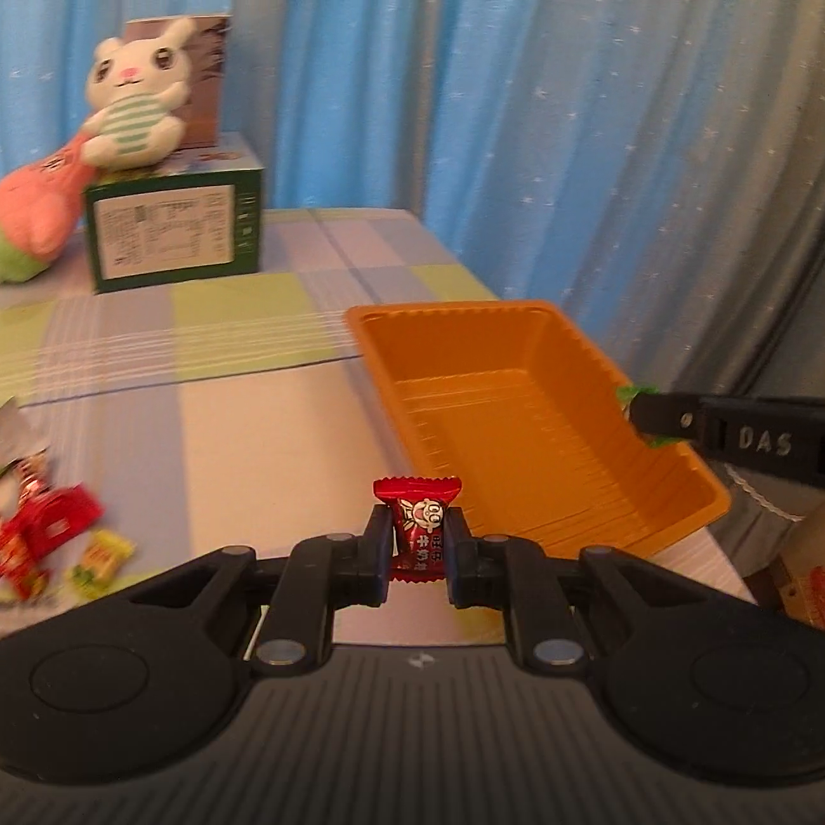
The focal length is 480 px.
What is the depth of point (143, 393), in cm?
35.0
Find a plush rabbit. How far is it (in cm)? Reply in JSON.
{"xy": [135, 96], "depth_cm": 35.5}
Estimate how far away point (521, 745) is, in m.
0.043
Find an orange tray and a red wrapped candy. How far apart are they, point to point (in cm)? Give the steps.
Orange tray: at (674, 483), depth ≈ 32.6 cm
Red wrapped candy: at (419, 530), depth ≈ 14.4 cm
Offset in the image plane ≈ 19.9 cm
Depth offset = 32.6 − 14.4 = 18.2 cm
Straight-line distance = √(offset in the image plane² + depth offset²) = √(19.9² + 18.2²) = 27.0 cm
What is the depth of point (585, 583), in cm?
8.7
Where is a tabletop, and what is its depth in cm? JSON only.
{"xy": [230, 445], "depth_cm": 33.5}
